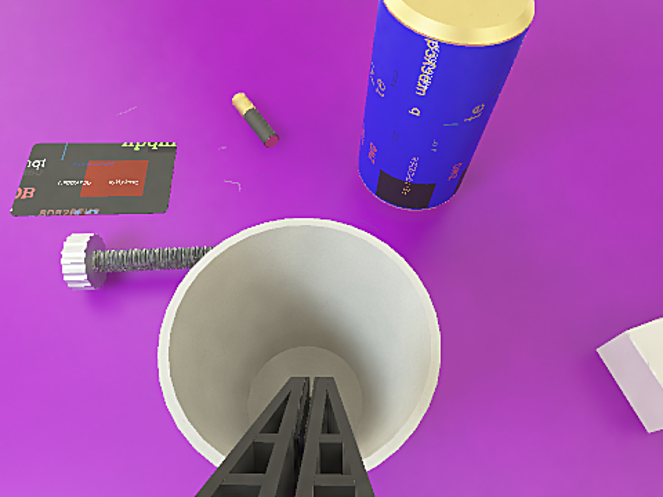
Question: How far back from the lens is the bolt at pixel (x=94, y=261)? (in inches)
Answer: 9.5 inches

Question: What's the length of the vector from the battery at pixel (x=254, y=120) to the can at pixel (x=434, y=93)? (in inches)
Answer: 5.4 inches

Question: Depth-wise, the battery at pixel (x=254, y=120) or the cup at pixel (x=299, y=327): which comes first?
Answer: the cup

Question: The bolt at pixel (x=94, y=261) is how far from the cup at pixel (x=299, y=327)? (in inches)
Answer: 4.3 inches

